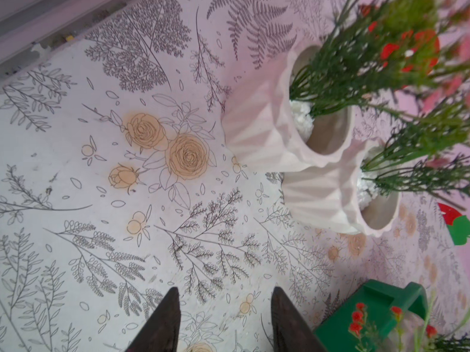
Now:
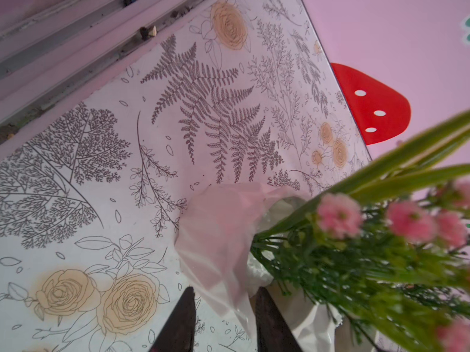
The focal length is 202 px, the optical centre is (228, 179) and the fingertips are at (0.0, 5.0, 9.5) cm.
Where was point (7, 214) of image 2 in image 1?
[111, 60]
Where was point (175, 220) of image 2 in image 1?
[222, 102]
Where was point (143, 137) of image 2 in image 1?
[200, 28]
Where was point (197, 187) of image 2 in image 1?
[239, 80]
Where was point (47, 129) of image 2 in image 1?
[136, 5]
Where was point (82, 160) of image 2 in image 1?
[158, 34]
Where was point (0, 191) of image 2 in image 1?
[107, 42]
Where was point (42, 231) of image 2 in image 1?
[131, 80]
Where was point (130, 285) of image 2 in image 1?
[188, 142]
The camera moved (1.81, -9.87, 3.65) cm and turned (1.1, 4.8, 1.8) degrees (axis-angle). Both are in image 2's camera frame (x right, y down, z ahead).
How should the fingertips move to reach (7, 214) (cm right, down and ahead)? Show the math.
In image 1: (111, 60)
Lens distortion: small, but non-square pixels can throw off triangulation
Estimated depth ≈ 11.3 cm
Right of the camera ≈ -12.4 cm
Down from the camera ≈ 1.8 cm
Offset = (right, down, depth) - fingertips = (-12.4, 1.8, 11.3) - (0.0, 5.0, 9.5) = (-12.4, -3.2, 1.8) cm
Between the fingers? no
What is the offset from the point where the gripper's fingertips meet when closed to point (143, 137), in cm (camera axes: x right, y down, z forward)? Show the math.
In image 1: (200, 28)
Lens distortion: small, but non-square pixels can throw off triangulation
Estimated depth ≈ 15.3 cm
Right of the camera ≈ -6.4 cm
Down from the camera ≈ -3.0 cm
Offset = (right, down, depth) - fingertips = (-6.4, -3.0, 15.3) - (0.0, 5.0, 9.5) = (-6.4, -8.0, 5.8) cm
Between the fingers? no
